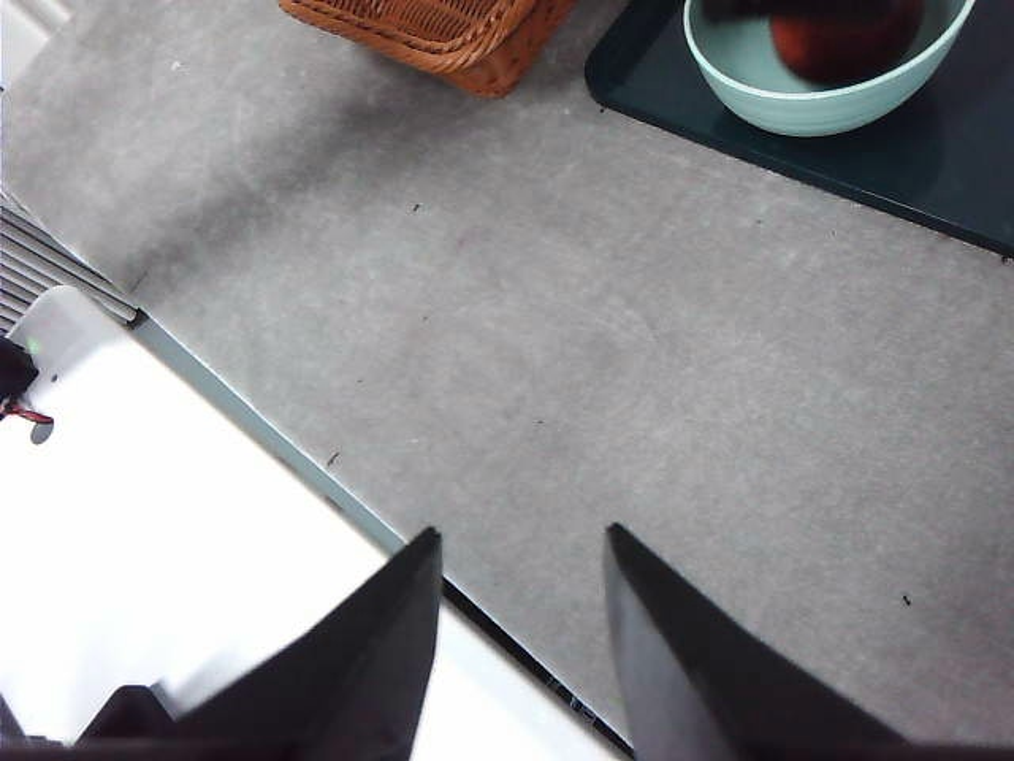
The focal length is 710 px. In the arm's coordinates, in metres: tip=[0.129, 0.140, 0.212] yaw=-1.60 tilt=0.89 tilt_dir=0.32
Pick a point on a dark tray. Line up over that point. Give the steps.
Dark tray: pixel (935, 162)
Going straight down, the gripper lands at: (706, 652)
Gap right in the image ≈ 0.124 m
Gap up in the image ≈ 0.203 m
Image right, in the arm's axes = (cos(yaw), sin(yaw)) = (cos(-1.60), sin(-1.60)) = (-0.029, -1.000)
Image up, in the arm's axes = (-sin(yaw), cos(yaw)) = (1.000, -0.029)
Move = gap right × image right + gap up × image up = 0.124 × (-0.029, -1.000) + 0.203 × (1.000, -0.029) = (0.199, -0.130) m
Target = tip + move = (0.129, 0.140) + (0.199, -0.130) = (0.328, 0.010) m
Distance to move = √(0.199² + (-0.130)²) = 0.238 m
Lined up before the move (within 0.02 m)? 0.238 ≥ 0.02, so no
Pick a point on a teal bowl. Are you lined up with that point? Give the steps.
Teal bowl: pixel (737, 59)
Going straight down, the gripper lands at: (706, 652)
Gap right in the image ≈ 0.049 m
Gap up in the image ≈ 0.275 m
Image right, in the arm's axes = (cos(yaw), sin(yaw)) = (cos(-1.60), sin(-1.60)) = (-0.029, -1.000)
Image up, in the arm's axes = (-sin(yaw), cos(yaw)) = (1.000, -0.029)
Move = gap right × image right + gap up × image up = 0.049 × (-0.029, -1.000) + 0.275 × (1.000, -0.029) = (0.274, -0.057) m
Target = tip + move = (0.129, 0.140) + (0.274, -0.057) = (0.403, 0.083) m
Distance to move = √(0.274² + (-0.057)²) = 0.280 m
Lined up (within 0.02 m)? 0.280 ≥ 0.02, so no
